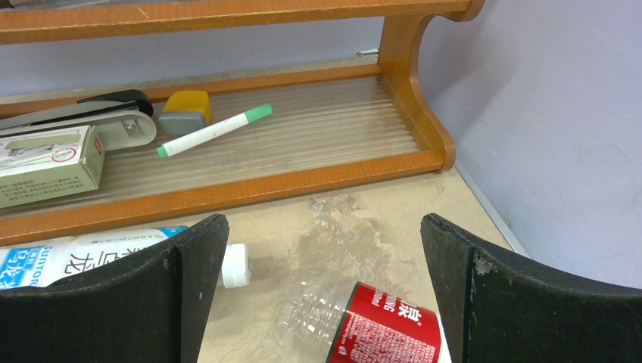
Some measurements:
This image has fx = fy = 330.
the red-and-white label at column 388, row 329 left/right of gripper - right
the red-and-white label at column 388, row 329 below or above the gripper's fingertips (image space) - below
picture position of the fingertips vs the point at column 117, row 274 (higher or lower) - higher
